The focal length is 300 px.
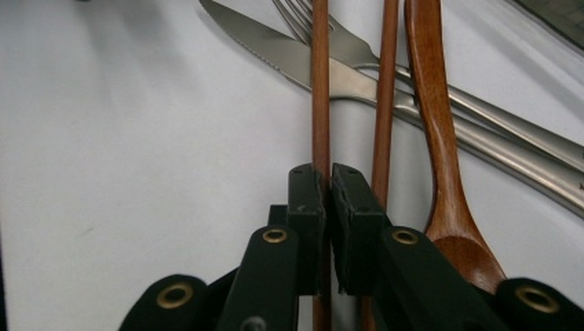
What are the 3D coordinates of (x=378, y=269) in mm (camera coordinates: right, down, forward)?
(20, 25, 71)

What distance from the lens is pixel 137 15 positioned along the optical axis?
0.172 meters

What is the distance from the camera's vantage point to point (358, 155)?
115mm

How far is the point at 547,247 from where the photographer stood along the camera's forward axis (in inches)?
4.13

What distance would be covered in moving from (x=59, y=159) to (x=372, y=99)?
14.2cm

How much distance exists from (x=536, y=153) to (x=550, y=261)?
4.0 cm

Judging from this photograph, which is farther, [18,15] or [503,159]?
[18,15]

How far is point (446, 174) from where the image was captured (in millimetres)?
103

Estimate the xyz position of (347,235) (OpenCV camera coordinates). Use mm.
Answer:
(14, 17, 72)

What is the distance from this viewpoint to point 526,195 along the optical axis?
0.372ft

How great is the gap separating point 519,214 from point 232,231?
10.8 cm

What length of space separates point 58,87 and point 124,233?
0.306ft

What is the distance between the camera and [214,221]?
0.116 meters

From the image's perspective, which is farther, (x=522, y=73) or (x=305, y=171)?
(x=522, y=73)

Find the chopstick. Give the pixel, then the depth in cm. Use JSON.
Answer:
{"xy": [320, 83], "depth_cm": 11.1}

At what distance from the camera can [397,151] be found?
0.405ft

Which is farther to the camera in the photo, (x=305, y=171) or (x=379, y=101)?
(x=379, y=101)

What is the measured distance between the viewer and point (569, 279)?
0.100 m
